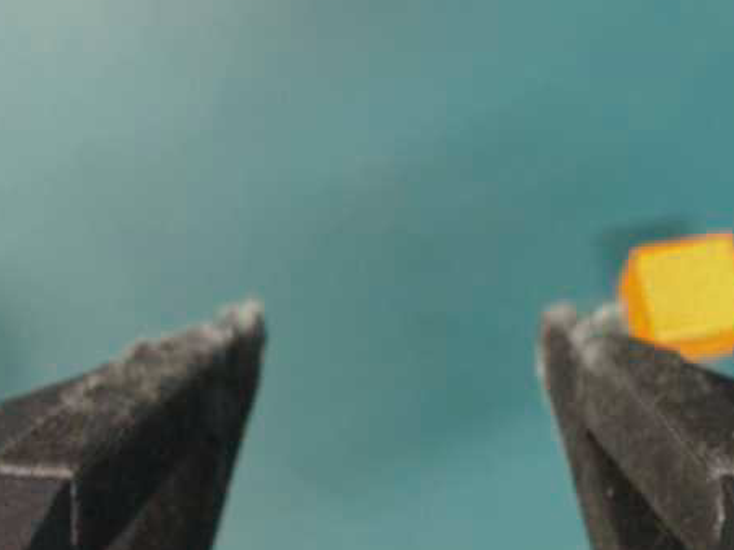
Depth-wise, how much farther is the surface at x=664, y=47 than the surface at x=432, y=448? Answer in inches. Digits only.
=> 1.8
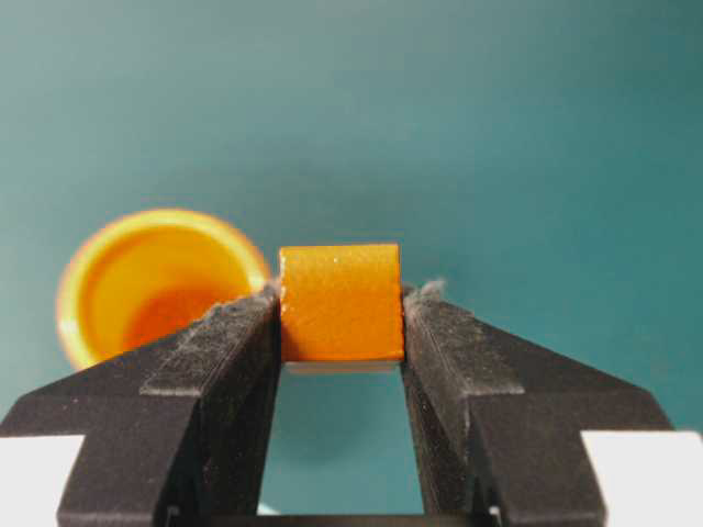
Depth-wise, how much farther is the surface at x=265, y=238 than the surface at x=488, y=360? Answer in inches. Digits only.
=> 6.9
